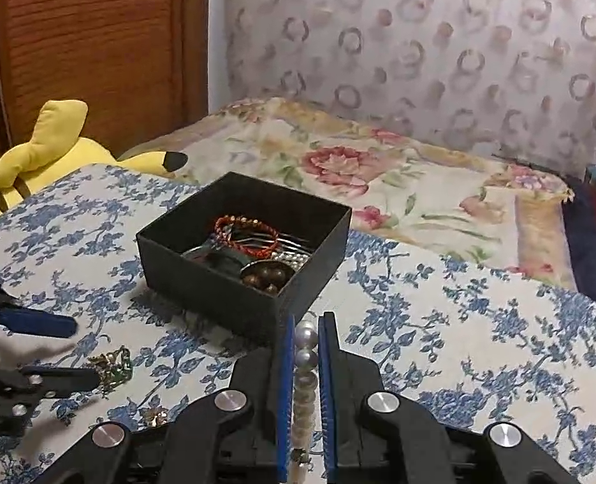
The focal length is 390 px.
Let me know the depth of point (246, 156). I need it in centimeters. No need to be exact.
About 117 cm.
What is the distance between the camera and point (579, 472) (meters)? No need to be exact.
About 0.18 m.
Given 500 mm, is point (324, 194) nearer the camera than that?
No.
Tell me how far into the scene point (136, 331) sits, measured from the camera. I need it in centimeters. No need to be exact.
About 28 cm.
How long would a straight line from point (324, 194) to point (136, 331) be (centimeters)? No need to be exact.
About 79 cm.
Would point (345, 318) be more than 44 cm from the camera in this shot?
No.
